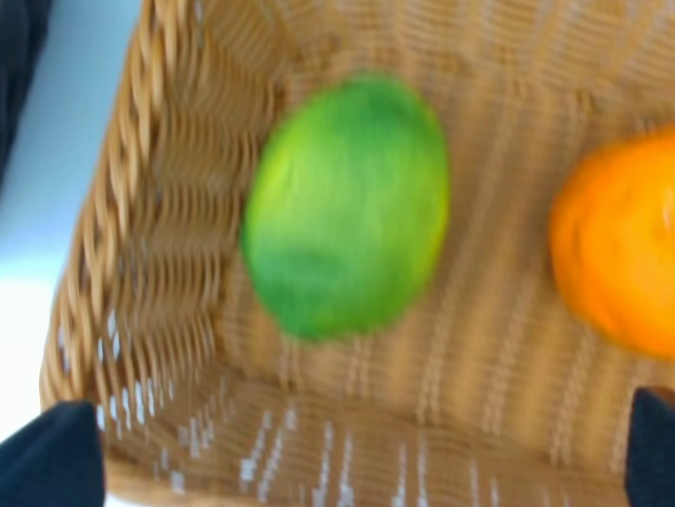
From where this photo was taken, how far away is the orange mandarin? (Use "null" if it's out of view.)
191 millimetres

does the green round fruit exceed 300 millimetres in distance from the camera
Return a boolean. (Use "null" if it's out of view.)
false

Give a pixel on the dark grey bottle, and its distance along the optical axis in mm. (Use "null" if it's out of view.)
null

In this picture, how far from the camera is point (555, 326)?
248 millimetres

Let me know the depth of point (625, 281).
192 millimetres

